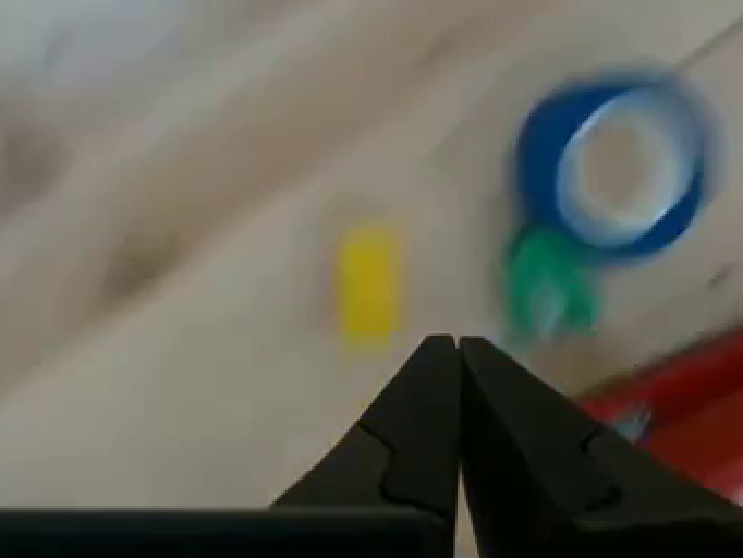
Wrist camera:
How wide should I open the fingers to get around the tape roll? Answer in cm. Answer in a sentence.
The width across the tape roll works out to 6.4cm.
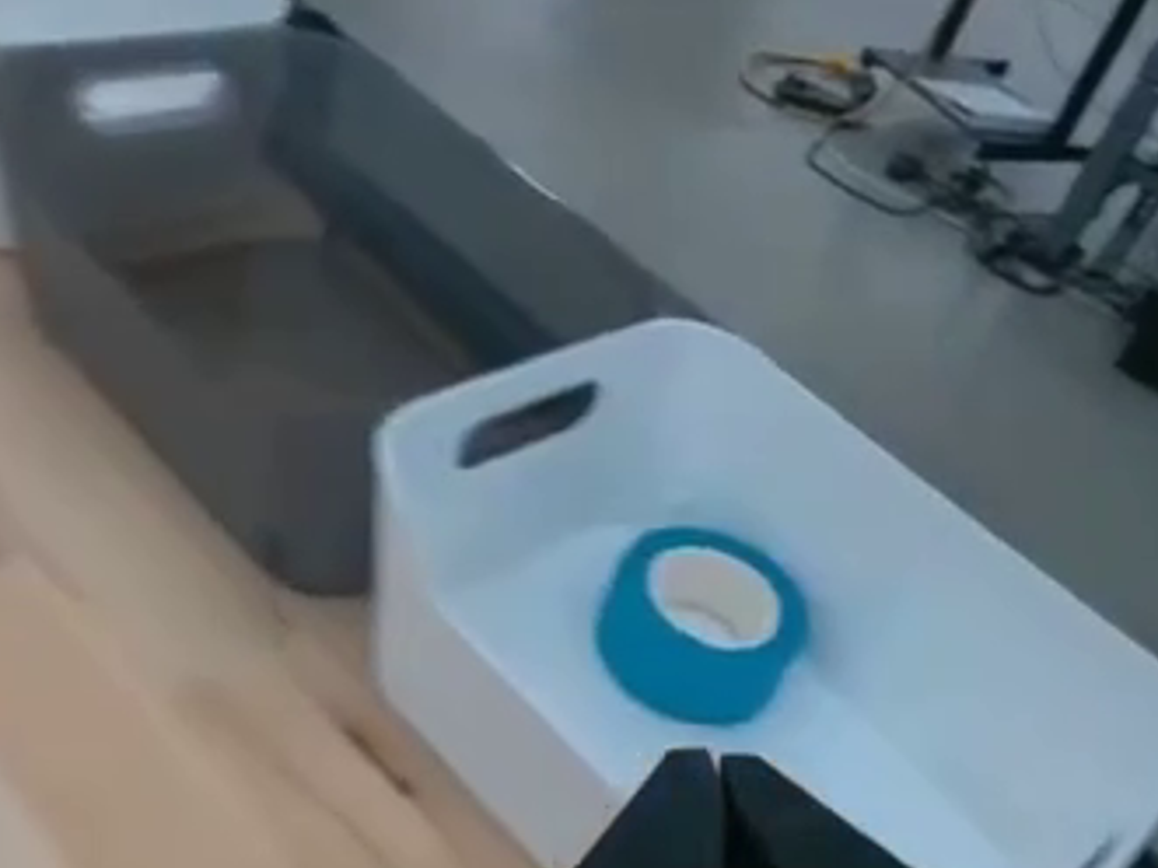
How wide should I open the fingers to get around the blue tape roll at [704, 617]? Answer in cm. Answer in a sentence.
The width across the blue tape roll at [704, 617] works out to 5.8cm.
